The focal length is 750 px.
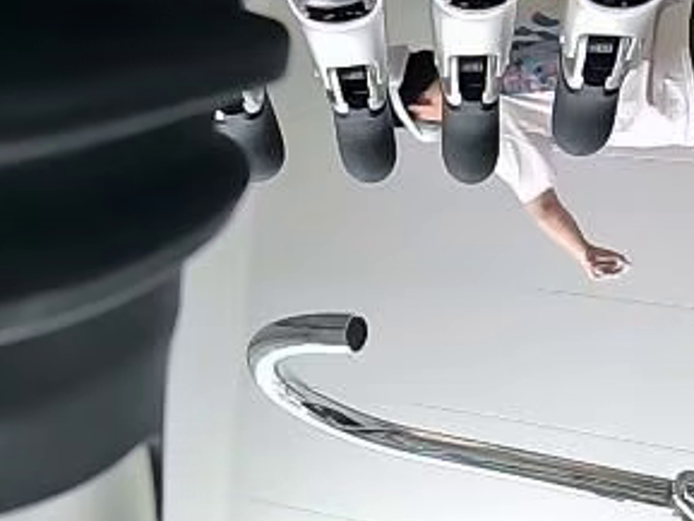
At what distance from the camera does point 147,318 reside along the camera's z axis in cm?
7.3

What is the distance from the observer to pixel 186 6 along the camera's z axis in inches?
2.50

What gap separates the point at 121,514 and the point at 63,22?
48mm

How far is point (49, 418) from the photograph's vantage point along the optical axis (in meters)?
0.072

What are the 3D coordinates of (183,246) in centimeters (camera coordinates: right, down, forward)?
(-1.4, -0.1, 7.1)

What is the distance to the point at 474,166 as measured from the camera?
0.196 metres

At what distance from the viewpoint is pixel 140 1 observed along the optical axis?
0.061 m

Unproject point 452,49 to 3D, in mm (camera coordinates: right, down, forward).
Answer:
(24, -49, 172)

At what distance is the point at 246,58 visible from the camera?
69mm

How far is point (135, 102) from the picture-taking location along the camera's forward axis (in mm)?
63

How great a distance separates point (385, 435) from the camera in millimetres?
490

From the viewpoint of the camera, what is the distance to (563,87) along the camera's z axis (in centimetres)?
18.2

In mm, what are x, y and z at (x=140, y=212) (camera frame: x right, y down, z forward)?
(-17, -4, 67)
